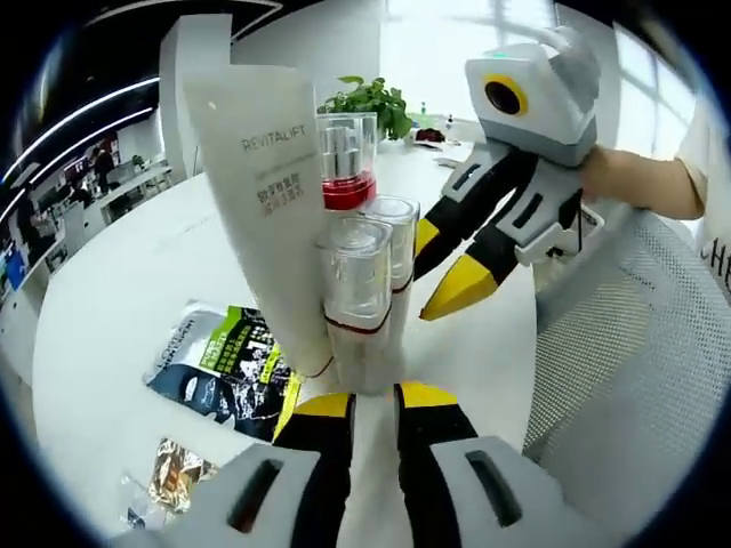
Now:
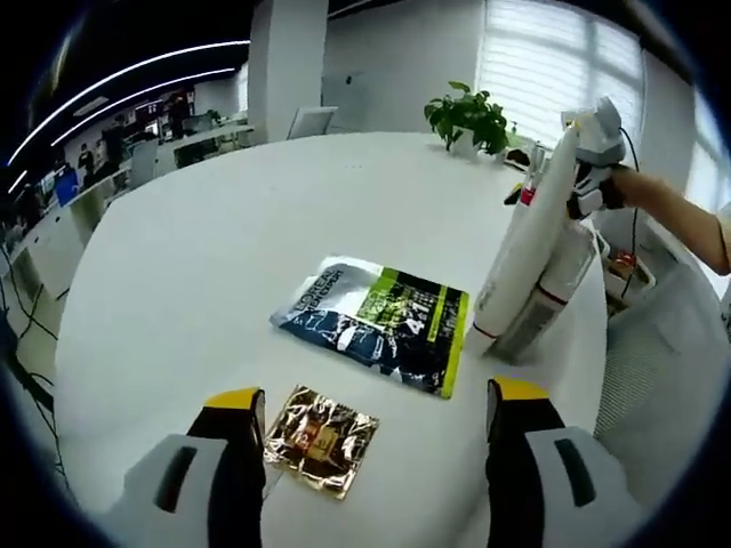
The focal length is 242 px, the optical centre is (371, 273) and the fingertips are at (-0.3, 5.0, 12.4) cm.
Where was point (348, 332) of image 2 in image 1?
[192, 383]
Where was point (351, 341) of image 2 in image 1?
[194, 392]
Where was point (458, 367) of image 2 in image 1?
[293, 408]
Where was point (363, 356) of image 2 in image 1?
[202, 406]
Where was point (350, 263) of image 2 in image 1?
[203, 308]
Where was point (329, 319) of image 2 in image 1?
[179, 372]
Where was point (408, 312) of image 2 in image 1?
[243, 353]
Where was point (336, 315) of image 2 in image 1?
[184, 367]
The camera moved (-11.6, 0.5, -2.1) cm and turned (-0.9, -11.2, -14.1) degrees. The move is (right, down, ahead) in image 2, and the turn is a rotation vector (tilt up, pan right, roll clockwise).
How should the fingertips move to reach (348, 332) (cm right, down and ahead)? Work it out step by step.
In image 1: (192, 383)
Lens distortion: too large to triangulate
Estimated depth ≈ 19.3 cm
Right of the camera = (x - centre x) * depth / focal length = (348 - 371) * 19.3 / 242 = -1.8 cm
Down from the camera = (y - centre y) * depth / focal length = (332 - 273) * 19.3 / 242 = 4.7 cm
Offset = (right, down, depth) - fingertips = (-1.8, 4.7, 19.3) - (-0.3, 5.0, 12.4) = (-1.5, -0.3, 6.9) cm
Between the fingers? no
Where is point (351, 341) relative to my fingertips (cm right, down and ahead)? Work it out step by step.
In image 1: (194, 392)
Lens distortion: too large to triangulate
Estimated depth ≈ 18.6 cm
Right of the camera ≈ -1.6 cm
Down from the camera ≈ 5.4 cm
Offset = (right, down, depth) - fingertips = (-1.6, 5.4, 18.6) - (-0.3, 5.0, 12.4) = (-1.3, 0.4, 6.2) cm
Between the fingers? no
